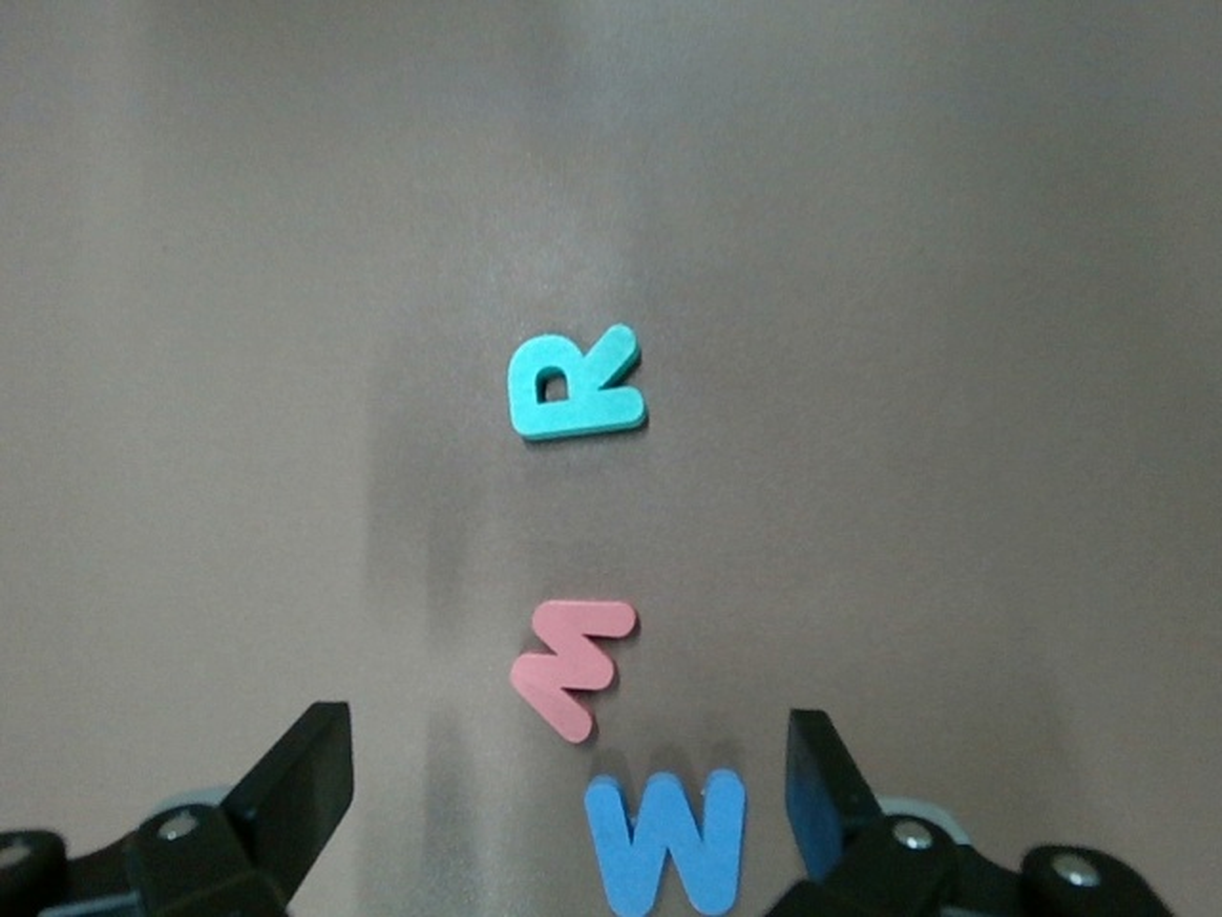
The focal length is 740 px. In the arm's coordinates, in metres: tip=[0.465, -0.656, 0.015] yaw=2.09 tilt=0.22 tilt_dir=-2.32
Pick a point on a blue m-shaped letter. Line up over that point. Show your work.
Blue m-shaped letter: at (707, 854)
Going straight down, the gripper lands at: (579, 730)
Error right in the picture ≈ 0.030 m
Error up in the picture ≈ -0.030 m
Picture right, in the arm's axes = (cos(yaw), sin(yaw)) = (cos(2.09), sin(2.09)) = (-0.496, 0.868)
Picture up, in the arm's axes = (-sin(yaw), cos(yaw)) = (-0.868, -0.496)
Move = error right × picture right + error up × picture up = 0.030 × (-0.496, 0.868) + (-0.030) × (-0.868, -0.496) = (0.011, 0.041) m
Goal = tip + move = (0.465, -0.656) + (0.011, 0.041) = (0.476, -0.615) m
Distance to move = √(0.011² + 0.041²) = 0.042 m
Lined up before the move (within 0.02 m)? 0.042 ≥ 0.02, so no
